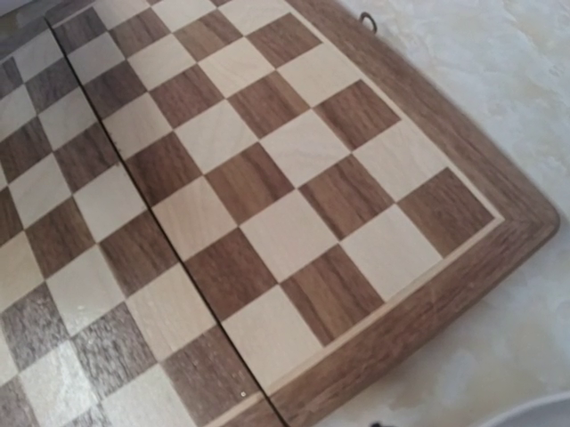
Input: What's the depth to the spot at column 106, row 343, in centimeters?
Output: 17.6 cm.
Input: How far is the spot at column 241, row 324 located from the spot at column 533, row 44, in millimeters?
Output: 234 mm.
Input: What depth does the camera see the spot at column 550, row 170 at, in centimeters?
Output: 21.2 cm.
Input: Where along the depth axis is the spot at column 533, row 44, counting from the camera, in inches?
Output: 9.6 in.
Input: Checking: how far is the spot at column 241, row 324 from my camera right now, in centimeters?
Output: 17.4 cm.
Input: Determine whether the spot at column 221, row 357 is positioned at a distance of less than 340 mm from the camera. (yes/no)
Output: Yes.
